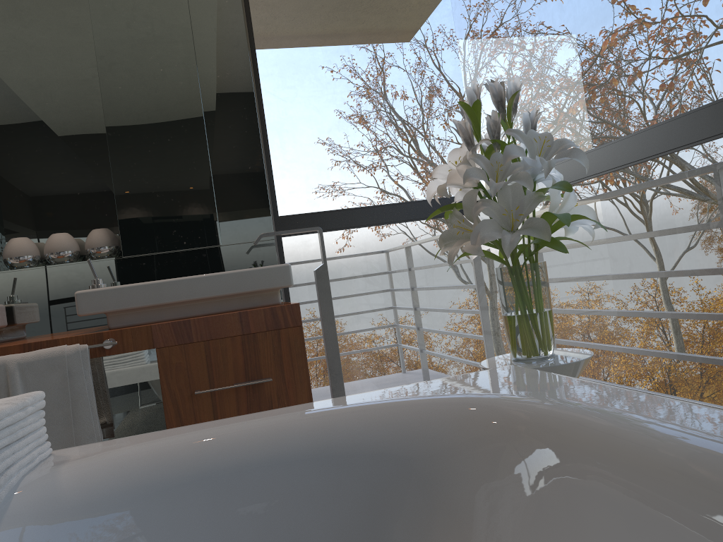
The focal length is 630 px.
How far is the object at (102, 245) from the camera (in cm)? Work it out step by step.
Opposite edges: (85, 244), (120, 244)
Real size: about 14.9 cm
Apparent size = 120 - 85 = 35 px
Depth = focal length * real size / apparent size = 630 * 14.9 / 35 = 268.2 cm
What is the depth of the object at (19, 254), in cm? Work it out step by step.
Opposite edges: (2, 252), (39, 252)
Real size: about 15.3 cm
Apparent size = 39 - 2 = 37 px
Depth = focal length * real size / apparent size = 630 * 15.3 / 37 = 260.5 cm
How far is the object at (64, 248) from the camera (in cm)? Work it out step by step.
Opposite edges: (43, 248), (79, 248)
Real size: about 14.9 cm
Apparent size = 79 - 43 = 36 px
Depth = focal length * real size / apparent size = 630 * 14.9 / 36 = 260.8 cm
